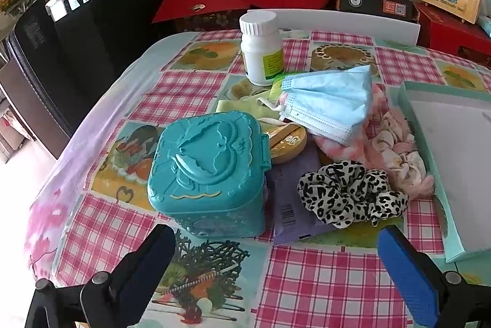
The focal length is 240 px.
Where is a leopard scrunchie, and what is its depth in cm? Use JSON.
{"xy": [350, 192], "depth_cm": 19.2}
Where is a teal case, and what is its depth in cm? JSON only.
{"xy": [208, 171], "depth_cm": 14.2}
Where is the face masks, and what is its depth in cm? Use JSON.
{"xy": [328, 106], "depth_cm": 20.4}
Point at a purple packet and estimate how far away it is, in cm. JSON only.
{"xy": [289, 202], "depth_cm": 20.2}
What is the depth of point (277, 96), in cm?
28.4
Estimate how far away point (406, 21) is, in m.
0.416
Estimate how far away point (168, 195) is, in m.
0.139
